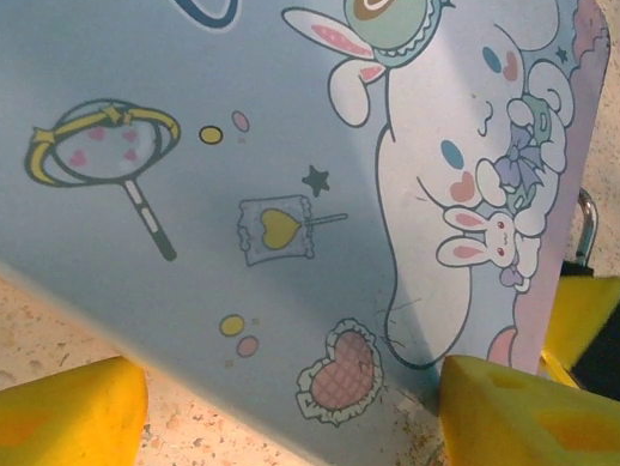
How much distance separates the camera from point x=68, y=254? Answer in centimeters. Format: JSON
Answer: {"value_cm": 6.3}
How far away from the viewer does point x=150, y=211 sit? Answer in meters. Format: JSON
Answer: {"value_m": 0.070}
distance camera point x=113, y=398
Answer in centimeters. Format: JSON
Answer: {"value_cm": 7.8}
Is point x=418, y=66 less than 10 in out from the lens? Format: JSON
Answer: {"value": true}
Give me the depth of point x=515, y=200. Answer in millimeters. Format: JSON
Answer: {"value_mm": 117}
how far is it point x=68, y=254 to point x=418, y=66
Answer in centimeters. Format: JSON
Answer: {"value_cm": 8.1}
